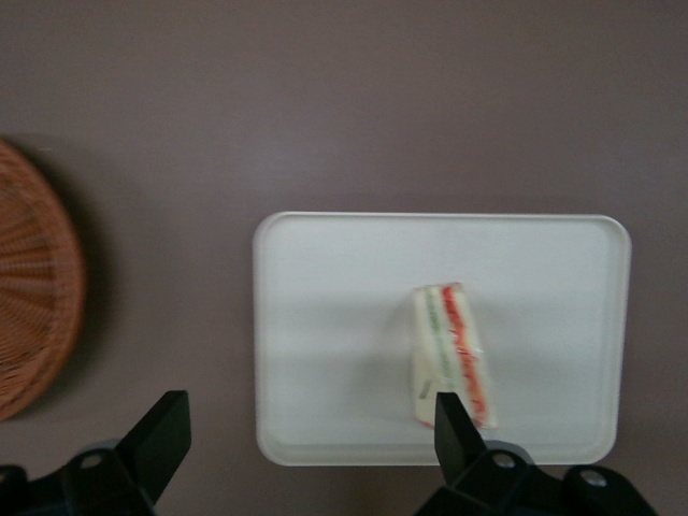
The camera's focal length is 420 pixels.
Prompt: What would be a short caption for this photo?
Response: Sandwich on a white tray

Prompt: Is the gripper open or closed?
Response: The gripper is open, with its two black fingers spread wide apart.

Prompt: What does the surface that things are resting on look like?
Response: It is a plain, smooth, greyish-brown surface.

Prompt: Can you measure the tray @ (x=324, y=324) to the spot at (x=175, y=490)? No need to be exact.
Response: 24 cm or so.

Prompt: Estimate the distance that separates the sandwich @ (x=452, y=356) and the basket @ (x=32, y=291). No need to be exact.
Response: Straight line: 41 cm.

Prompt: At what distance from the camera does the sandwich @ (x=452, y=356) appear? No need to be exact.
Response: It's about 39 cm away.

